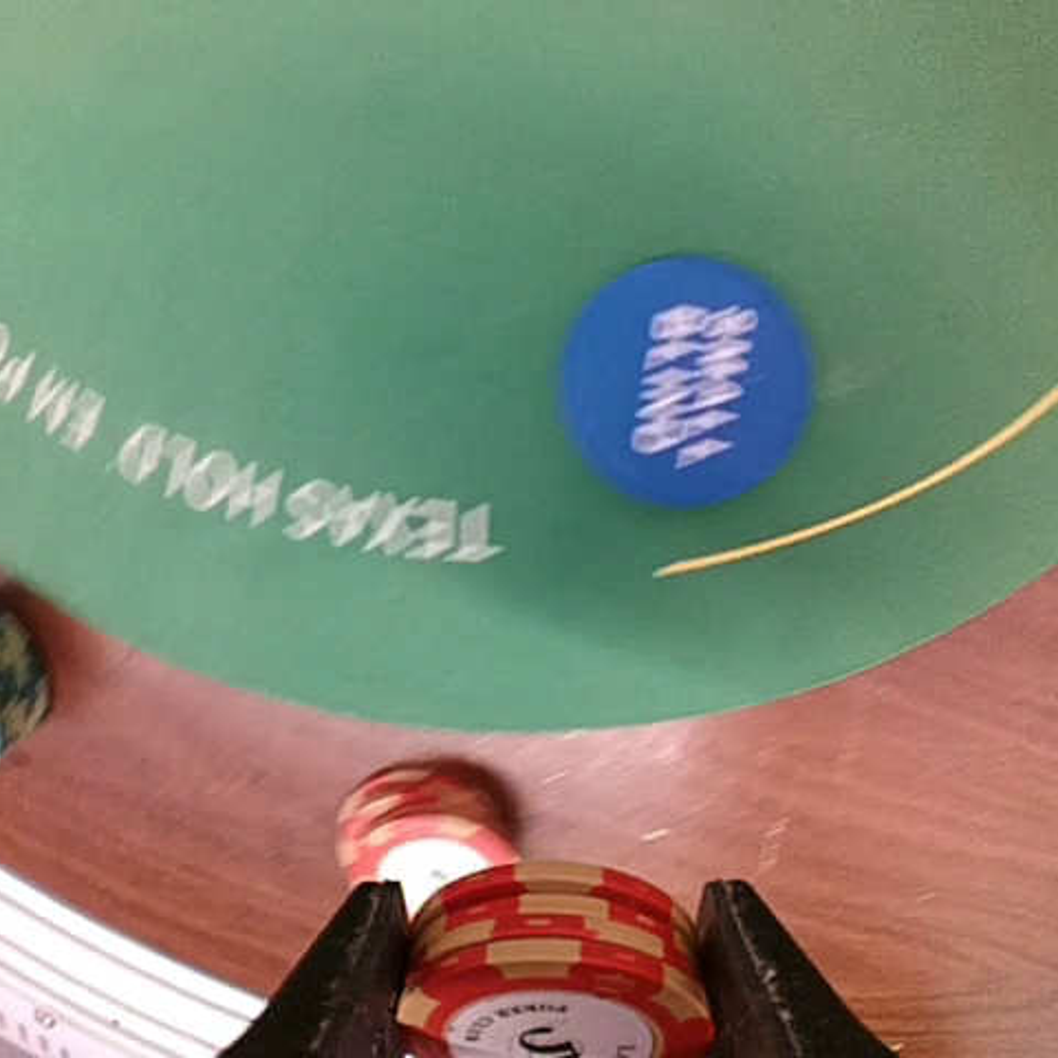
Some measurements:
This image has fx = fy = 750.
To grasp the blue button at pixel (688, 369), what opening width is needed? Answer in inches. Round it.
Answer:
Just about 2 in.
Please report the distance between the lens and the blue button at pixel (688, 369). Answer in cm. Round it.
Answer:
14 cm, roughly.
